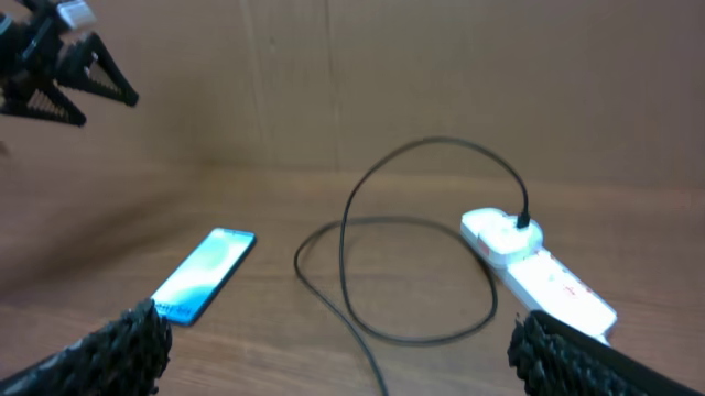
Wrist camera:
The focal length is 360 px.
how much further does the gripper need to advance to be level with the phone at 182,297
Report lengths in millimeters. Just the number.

269

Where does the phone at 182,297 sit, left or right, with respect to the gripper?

left

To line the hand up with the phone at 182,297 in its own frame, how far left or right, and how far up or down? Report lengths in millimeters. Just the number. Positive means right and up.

(-205, -220)

